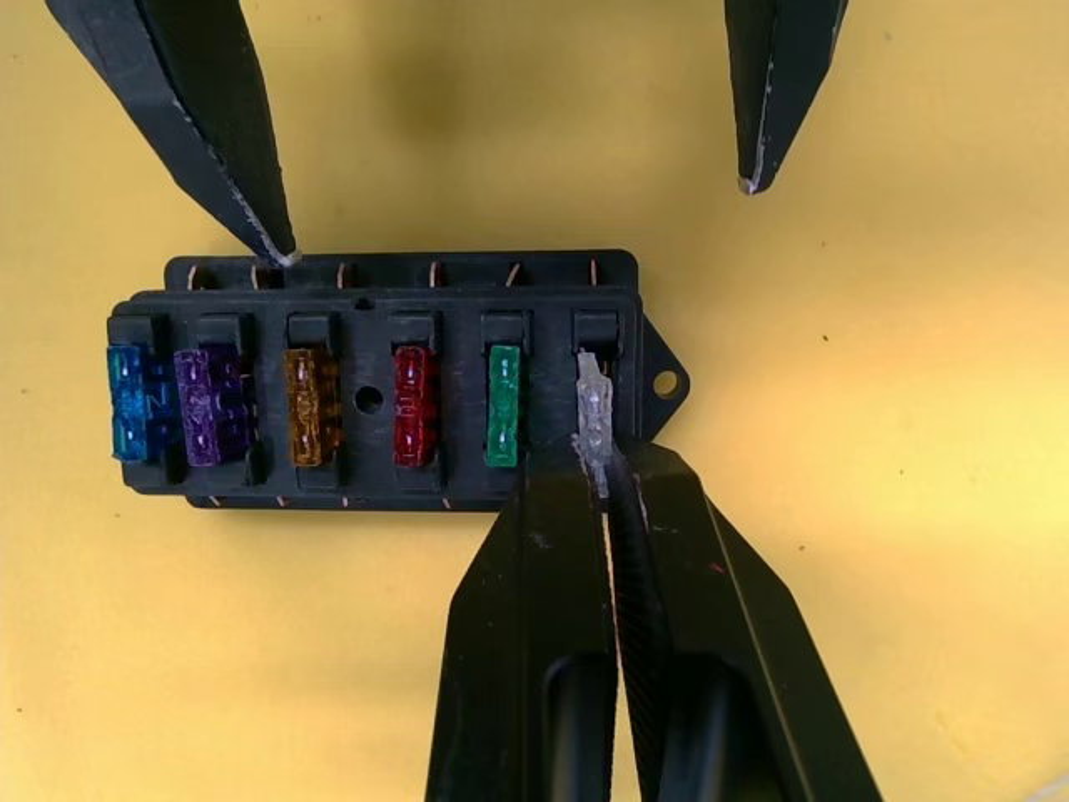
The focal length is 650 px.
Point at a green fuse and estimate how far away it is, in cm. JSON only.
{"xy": [503, 421], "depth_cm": 11.3}
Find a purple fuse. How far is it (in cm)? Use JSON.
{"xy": [217, 416], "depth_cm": 11.4}
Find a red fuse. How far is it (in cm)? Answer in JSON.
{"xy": [413, 360], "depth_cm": 11.4}
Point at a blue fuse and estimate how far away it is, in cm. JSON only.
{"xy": [146, 430], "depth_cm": 11.6}
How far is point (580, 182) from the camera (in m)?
0.130
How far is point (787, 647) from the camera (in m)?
0.061
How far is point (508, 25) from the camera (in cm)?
12.6
